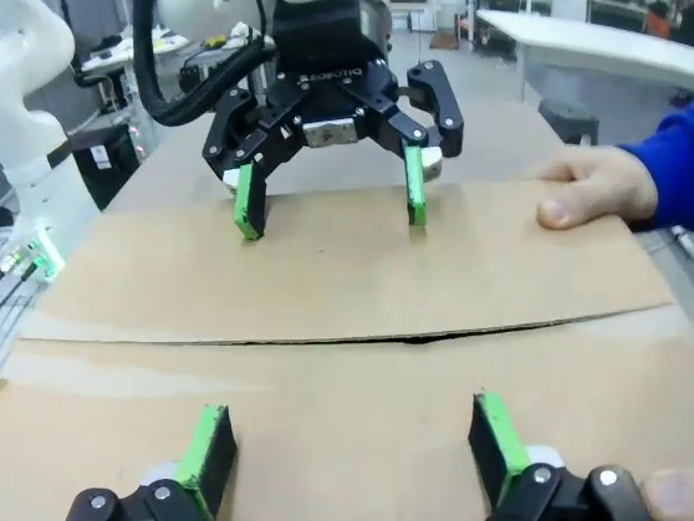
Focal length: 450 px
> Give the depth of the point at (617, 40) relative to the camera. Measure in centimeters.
121.4 centimeters
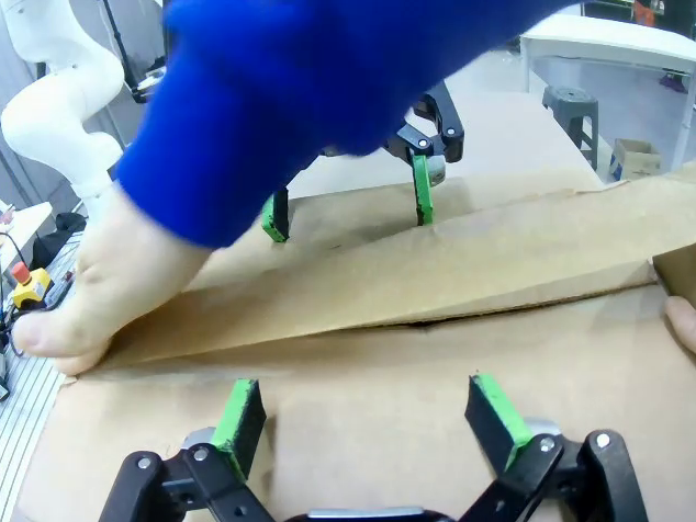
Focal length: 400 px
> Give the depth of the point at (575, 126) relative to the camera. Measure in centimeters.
163.2 centimeters
